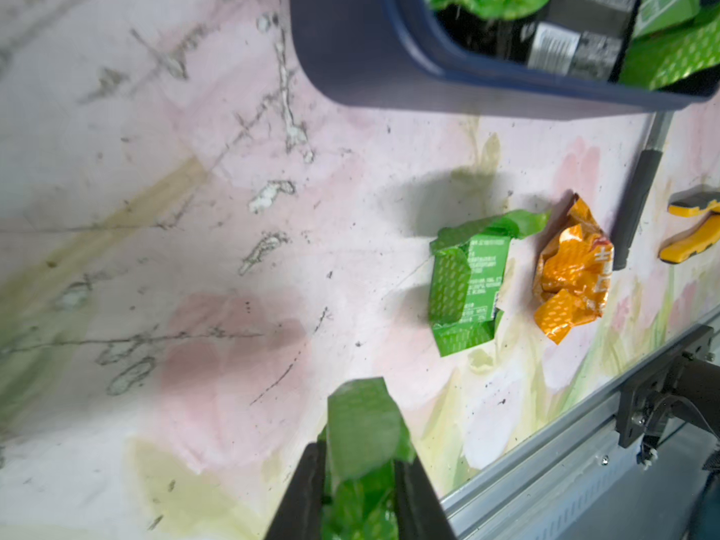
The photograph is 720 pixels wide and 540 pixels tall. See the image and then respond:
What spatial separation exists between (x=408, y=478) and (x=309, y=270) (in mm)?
80

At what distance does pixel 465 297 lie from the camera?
15.4 centimetres

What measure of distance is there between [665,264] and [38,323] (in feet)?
1.435

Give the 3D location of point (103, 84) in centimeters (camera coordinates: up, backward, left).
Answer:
(4.7, -9.3, 7.0)

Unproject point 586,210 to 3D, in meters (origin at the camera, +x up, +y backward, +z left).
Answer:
(0.034, -0.210, -0.138)

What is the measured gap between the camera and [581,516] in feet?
1.122

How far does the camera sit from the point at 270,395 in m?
0.140

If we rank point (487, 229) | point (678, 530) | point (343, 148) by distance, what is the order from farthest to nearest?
point (678, 530)
point (487, 229)
point (343, 148)

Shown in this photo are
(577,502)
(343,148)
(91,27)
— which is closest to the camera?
(91,27)

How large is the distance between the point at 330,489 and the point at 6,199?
0.106 metres

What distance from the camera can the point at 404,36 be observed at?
0.076 meters

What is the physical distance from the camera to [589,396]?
29.7 centimetres

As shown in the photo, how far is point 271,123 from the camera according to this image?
0.117m

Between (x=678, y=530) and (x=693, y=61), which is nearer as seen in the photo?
(x=693, y=61)

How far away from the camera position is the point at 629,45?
0.537ft

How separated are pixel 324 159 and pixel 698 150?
36.0cm

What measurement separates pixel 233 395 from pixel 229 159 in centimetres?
8.2

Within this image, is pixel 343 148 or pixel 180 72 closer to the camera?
pixel 180 72

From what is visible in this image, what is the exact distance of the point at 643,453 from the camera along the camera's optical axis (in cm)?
39.9

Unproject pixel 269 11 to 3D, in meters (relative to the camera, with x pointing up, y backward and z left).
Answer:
(0.078, -0.109, 0.029)

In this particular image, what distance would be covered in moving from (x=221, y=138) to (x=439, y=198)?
0.322 feet

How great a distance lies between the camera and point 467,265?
153 millimetres

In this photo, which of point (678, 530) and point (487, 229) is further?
point (678, 530)
